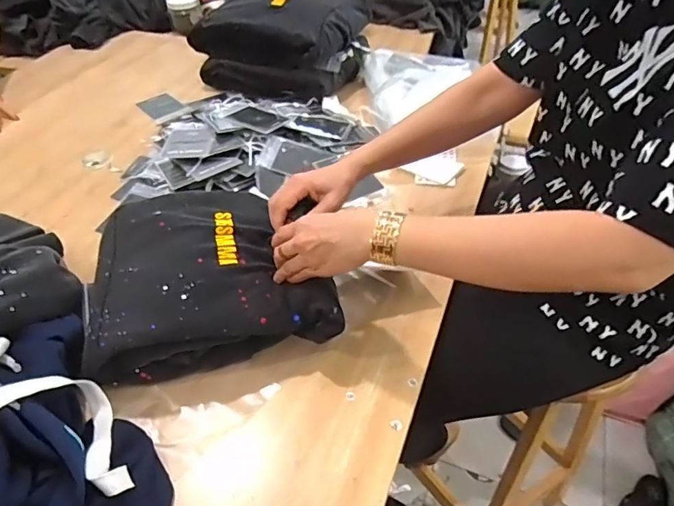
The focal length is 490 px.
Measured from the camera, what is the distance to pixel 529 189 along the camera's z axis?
27.21 inches

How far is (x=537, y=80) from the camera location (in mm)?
672

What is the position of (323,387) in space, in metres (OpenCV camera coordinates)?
(-0.017, 0.159, 0.567)

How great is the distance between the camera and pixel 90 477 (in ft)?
1.408

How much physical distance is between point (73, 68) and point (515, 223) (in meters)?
1.169

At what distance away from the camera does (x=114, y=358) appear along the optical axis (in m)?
0.521

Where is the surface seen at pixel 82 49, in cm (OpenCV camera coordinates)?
(-68.8, -54.7, 127.4)

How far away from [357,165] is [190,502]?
43.8cm

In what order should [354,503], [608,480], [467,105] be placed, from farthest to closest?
1. [608,480]
2. [467,105]
3. [354,503]

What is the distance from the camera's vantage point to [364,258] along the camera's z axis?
1.624ft

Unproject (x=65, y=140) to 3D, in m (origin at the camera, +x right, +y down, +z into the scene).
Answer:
(-0.566, -0.233, 0.971)

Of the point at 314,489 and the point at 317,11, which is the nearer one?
the point at 314,489

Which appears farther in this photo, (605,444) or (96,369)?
(605,444)

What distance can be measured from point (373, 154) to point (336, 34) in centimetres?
48.7

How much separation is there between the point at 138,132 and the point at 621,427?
4.658 feet

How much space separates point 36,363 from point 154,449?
0.518 ft

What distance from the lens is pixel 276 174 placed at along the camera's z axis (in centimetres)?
82.8

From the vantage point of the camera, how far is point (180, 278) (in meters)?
0.537

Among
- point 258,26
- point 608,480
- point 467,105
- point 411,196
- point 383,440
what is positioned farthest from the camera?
point 608,480

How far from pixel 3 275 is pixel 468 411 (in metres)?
0.598

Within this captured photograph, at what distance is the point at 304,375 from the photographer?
0.579 m

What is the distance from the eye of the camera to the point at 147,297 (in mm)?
526

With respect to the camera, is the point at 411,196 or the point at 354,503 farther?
the point at 411,196
